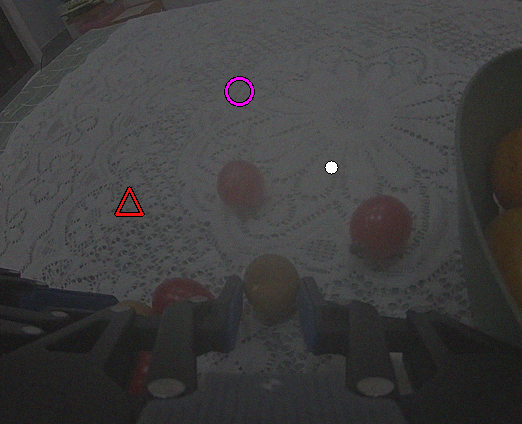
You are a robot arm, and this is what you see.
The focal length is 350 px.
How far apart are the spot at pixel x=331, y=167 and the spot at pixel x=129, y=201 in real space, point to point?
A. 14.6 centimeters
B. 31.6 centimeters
A.
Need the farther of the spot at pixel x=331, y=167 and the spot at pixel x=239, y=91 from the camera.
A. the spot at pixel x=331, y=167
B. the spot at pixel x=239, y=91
B.
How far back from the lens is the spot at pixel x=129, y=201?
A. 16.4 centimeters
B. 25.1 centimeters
B.
